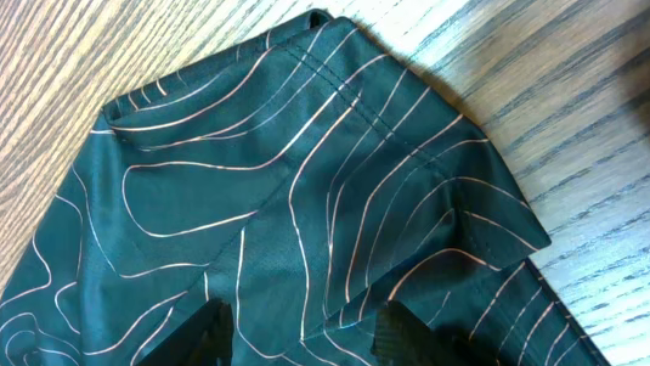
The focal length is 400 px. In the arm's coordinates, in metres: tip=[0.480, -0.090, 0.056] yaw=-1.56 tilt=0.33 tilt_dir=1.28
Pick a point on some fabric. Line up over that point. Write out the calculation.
Fabric: at (286, 187)
Going straight down, the gripper lands at: (351, 223)
Offset right in the image ≈ -0.027 m
Offset up in the image ≈ 0.010 m
Image right, in the arm's axes = (cos(yaw), sin(yaw)) = (cos(-1.56), sin(-1.56)) = (0.011, -1.000)
Image up, in the arm's axes = (-sin(yaw), cos(yaw)) = (1.000, 0.011)
Move = offset right × image right + offset up × image up = -0.027 × (0.011, -1.000) + 0.010 × (1.000, 0.011) = (0.010, 0.027) m
Target = tip + move = (0.480, -0.090) + (0.010, 0.027) = (0.490, -0.063) m
Distance to move = √(0.010² + 0.027²) = 0.029 m
Already lined up (within 0.02 m)? 0.029 ≥ 0.02, so no
